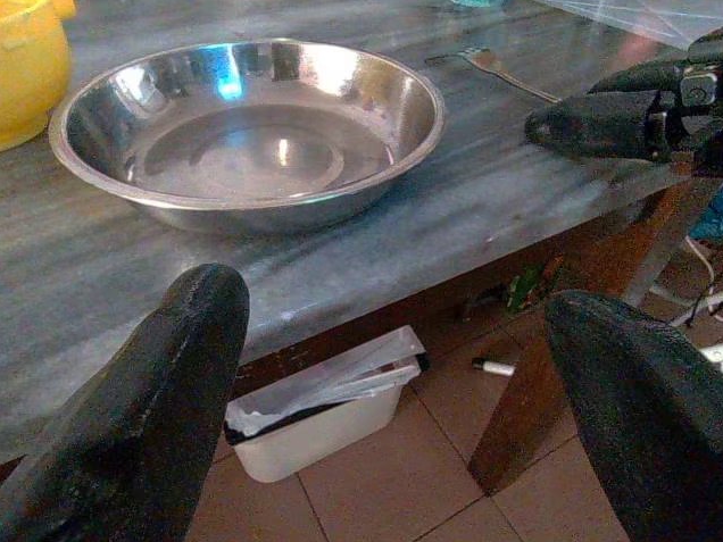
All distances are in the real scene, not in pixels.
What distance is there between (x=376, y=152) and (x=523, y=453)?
0.587 metres

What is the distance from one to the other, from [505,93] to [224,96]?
6.88 inches

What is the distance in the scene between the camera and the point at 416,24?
400 millimetres

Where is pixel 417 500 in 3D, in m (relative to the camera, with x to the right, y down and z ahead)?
(0.096, 0.390, 0.771)

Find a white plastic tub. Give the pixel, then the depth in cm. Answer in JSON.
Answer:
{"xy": [323, 407], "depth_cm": 64.0}

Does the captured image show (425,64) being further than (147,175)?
Yes

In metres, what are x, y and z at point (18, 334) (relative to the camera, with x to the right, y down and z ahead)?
(-0.109, 0.020, 0.147)

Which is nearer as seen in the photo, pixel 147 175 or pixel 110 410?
pixel 110 410

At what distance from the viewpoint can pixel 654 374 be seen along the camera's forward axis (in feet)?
0.217

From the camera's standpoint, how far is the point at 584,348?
8.4 cm

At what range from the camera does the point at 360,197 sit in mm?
164

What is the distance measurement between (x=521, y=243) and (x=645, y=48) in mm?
289

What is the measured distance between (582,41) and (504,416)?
1.536 ft

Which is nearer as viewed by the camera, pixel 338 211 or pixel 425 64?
pixel 338 211

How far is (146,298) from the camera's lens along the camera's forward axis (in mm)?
161

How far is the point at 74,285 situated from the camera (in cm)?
16.3

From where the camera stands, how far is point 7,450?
0.124 metres

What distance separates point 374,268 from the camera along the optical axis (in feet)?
0.578
